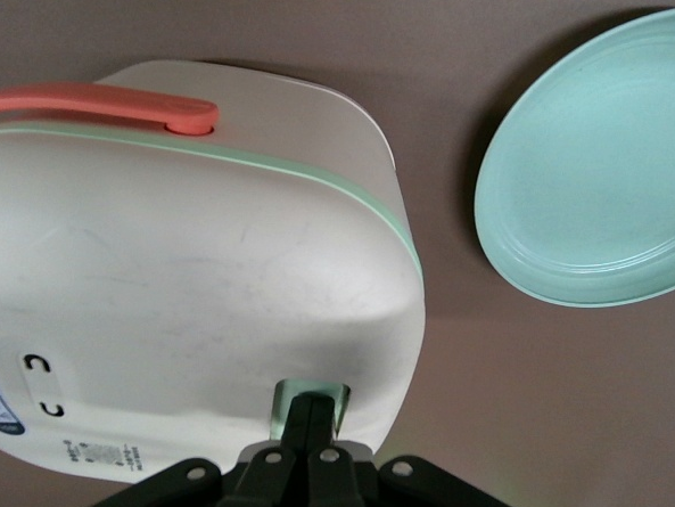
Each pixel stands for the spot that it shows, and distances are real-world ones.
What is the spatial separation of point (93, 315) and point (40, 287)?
1.6 centimetres

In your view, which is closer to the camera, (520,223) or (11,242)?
(11,242)

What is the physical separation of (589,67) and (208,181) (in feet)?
0.76

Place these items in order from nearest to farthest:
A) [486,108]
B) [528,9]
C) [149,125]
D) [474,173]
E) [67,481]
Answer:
1. [149,125]
2. [528,9]
3. [486,108]
4. [474,173]
5. [67,481]

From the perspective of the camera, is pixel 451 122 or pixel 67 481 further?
pixel 67 481

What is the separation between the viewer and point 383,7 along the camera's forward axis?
0.807ft

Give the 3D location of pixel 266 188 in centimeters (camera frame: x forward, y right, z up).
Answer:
(13.1, -2.1, 1.9)

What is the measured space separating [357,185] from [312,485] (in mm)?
91

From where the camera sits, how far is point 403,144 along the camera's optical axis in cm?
28.9

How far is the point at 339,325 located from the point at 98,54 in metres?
0.24

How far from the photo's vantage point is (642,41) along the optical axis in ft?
0.78

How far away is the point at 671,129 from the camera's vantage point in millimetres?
269

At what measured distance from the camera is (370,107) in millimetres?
276

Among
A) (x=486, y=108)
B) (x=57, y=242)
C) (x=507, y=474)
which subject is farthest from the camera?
(x=507, y=474)

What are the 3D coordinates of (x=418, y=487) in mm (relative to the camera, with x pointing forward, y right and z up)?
(94, 18, -51)

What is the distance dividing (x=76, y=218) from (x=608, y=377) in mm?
451

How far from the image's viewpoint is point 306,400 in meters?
0.14

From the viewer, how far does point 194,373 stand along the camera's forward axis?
0.475ft

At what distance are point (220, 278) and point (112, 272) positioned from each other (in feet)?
0.10

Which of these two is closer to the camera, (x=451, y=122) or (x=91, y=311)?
(x=91, y=311)

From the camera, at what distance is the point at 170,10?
252 millimetres

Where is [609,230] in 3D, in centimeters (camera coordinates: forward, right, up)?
(31.0, 19.6, 1.6)

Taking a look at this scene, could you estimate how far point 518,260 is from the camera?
31.8cm
